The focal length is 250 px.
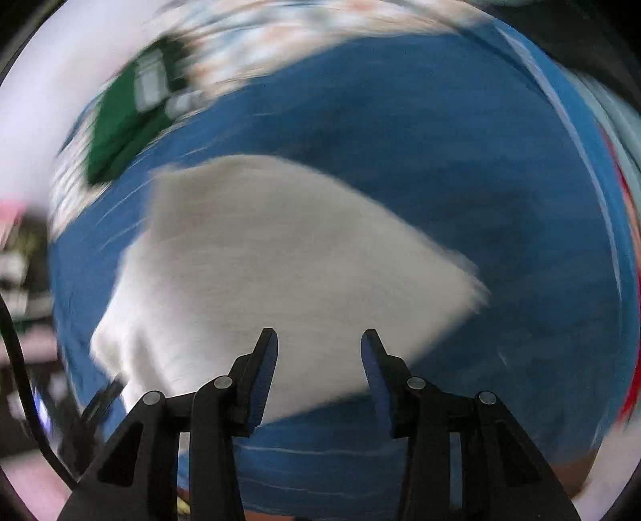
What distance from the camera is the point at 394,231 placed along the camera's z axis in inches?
5.86

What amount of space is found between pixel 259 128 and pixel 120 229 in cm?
23.6

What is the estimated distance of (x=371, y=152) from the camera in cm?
15.1

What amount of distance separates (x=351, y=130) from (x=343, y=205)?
0.188 feet

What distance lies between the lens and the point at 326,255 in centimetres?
15.9

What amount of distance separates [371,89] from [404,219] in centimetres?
10.9

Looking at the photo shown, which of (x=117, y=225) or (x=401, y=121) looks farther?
(x=117, y=225)

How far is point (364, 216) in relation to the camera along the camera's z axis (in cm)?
15.4

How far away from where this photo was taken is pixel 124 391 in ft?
0.778

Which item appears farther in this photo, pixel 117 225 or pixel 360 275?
pixel 117 225

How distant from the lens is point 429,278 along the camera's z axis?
0.142 m

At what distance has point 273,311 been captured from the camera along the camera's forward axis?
0.532 ft

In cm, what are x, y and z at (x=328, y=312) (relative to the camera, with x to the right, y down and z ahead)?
(0.6, 2.6, 15.5)

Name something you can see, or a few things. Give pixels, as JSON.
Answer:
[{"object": "white garment", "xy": [289, 273]}]

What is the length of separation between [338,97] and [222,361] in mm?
224

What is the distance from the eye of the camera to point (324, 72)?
0.532 feet

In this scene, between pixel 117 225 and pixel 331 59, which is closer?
pixel 331 59

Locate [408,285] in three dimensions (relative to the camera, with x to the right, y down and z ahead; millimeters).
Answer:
(55, 8, 145)
